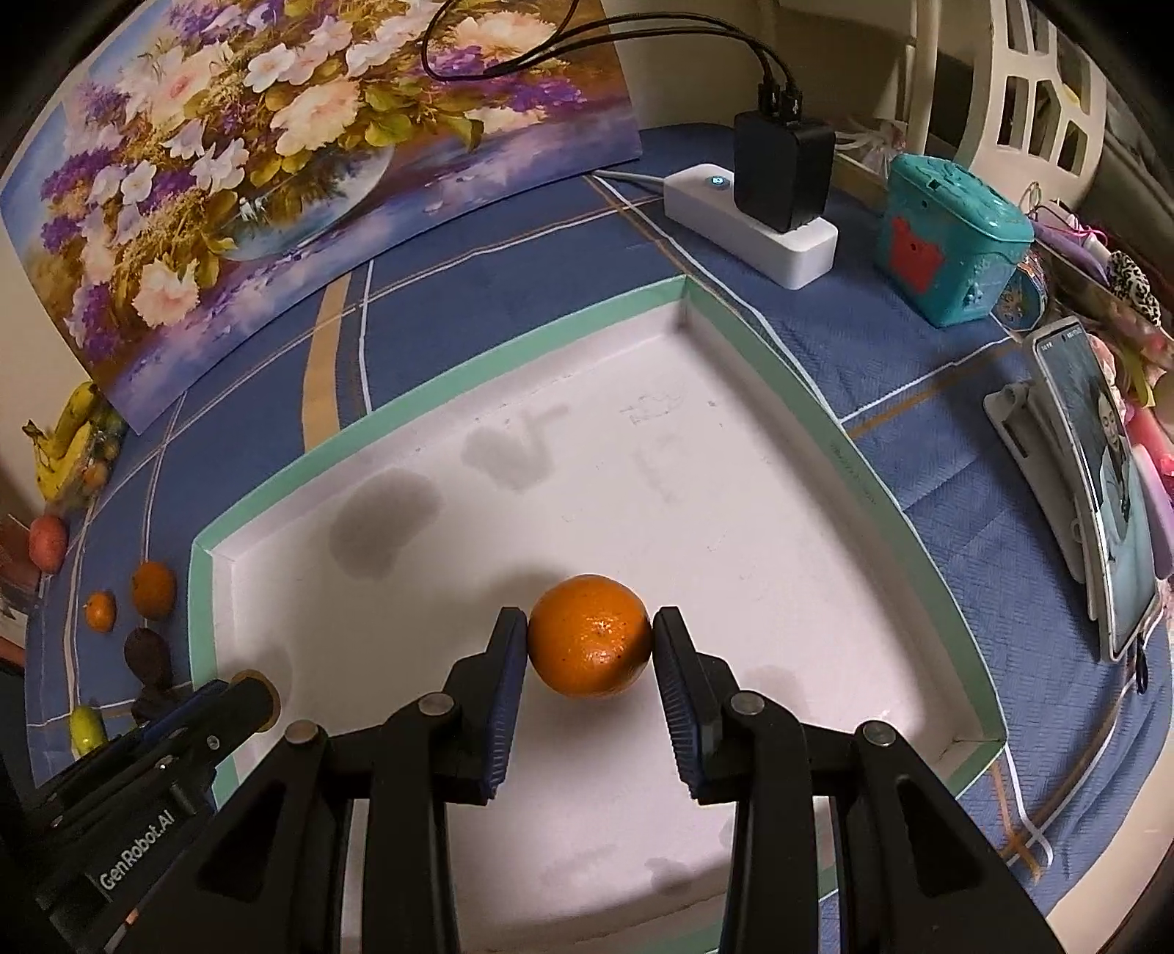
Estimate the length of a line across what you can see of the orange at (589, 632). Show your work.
True size ≈ 3.3 cm
Endpoints: (589, 574), (589, 696)
Size in the image = 696 - 574 = 122 px
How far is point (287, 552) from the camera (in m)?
0.191
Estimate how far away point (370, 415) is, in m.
0.180
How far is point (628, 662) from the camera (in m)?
0.112
